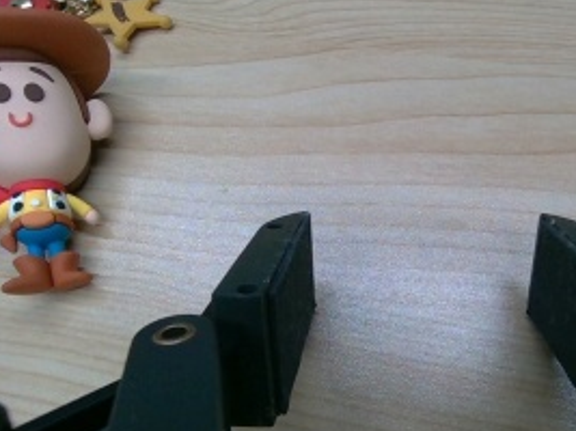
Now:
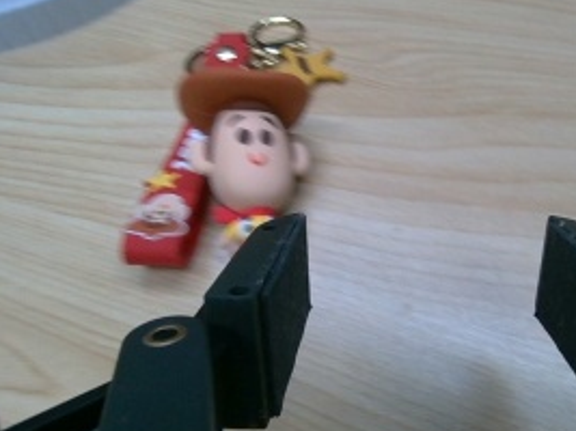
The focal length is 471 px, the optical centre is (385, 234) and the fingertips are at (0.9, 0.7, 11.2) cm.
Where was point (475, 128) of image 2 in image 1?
[322, 66]
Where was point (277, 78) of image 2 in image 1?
[43, 16]
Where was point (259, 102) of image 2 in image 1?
[27, 50]
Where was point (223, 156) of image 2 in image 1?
out of view
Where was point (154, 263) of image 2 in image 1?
out of view
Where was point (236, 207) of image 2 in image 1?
[4, 183]
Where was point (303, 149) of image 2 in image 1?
[101, 107]
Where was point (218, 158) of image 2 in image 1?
out of view
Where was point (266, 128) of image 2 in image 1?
[34, 81]
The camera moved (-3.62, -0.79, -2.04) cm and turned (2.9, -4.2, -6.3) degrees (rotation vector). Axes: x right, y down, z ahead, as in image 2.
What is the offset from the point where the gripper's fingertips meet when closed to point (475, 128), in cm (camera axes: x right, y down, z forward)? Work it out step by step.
Same point in image 1: (322, 66)
Lens distortion: small
With the camera's turn undone = (322, 66) rotated by (-2.9, 4.2, 6.3) degrees = (375, 89)
Shift in x = 375 − 475 = -100 px
Pixels from centre = 375 − 385 = -10 px
Depth = (focal length × move right − pixels from centre × move ahead) ÷ shift = (471 × (-3.62) − (-10) × (-2.04)) ÷ (-100) = (-1705.02 − 20.4) ÷ (-100) = -1725.42 ÷ (-100) = 17.3 cm
Right of the camera = (x − centre x) × depth ÷ focal length = (475 − 385) × 17.3 ÷ 471 = 3.3 cm
Down from the camera = (y − centre y) × depth ÷ focal length = (128 − 234) × 17.3 ÷ 471 = -3.9 cm
From the fingertips = (right, down, depth) − fingertips = (3.3, -3.9, 17.3) − (0.9, 0.7, 11.2) = (2.4, -4.6, 6.1) cm
Between the fingers? no
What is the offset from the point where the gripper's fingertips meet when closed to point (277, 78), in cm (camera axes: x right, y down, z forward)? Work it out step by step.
Same point in image 1: (43, 16)
Lens distortion: small
With the camera's turn undone = (43, 16) rotated by (-2.9, 4.2, 6.3) degrees = (122, 22)
Shift in x = 122 − 277 = -155 px
Pixels from centre = 122 − 385 = -263 px
Depth = (focal length × move right − pixels from centre × move ahead) ÷ shift = (471 × (-3.62) − (-263) × (-2.04)) ÷ (-155) = (-1705.02 − 536.52) ÷ (-155) = -2241.54 ÷ (-155) = 14.5 cm
Right of the camera = (x − centre x) × depth ÷ focal length = (277 − 385) × 14.5 ÷ 471 = -3.3 cm
Down from the camera = (y − centre y) × depth ÷ focal length = (78 − 234) × 14.5 ÷ 471 = -4.8 cm
From the fingertips = (right, down, depth) − fingertips = (-3.3, -4.8, 14.5) − (0.9, 0.7, 11.2) = (-4.2, -5.5, 3.3) cm
Between the fingers? no
